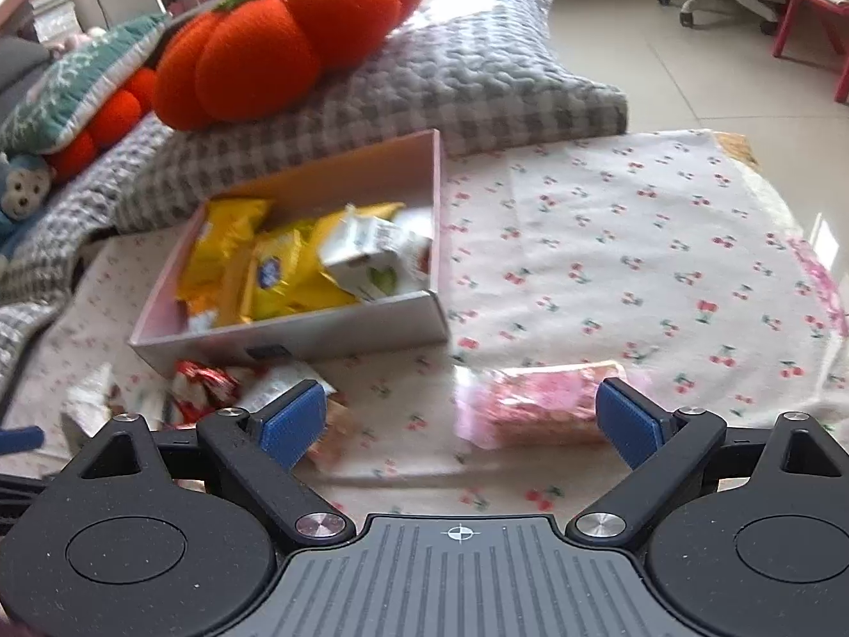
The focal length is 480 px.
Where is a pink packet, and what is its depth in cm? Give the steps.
Pixel: (538, 404)
Endpoints: (539, 367), (542, 444)
Apparent span = sqrt((542 - 539)^2 + (444 - 367)^2) = 77 px
Actual span: about 4.0 cm
Depth = focal length * actual span / apparent span = 480 * 4.0 / 77 = 24.9 cm
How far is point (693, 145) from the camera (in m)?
0.393
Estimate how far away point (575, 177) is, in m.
0.388
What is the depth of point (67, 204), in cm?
53.4
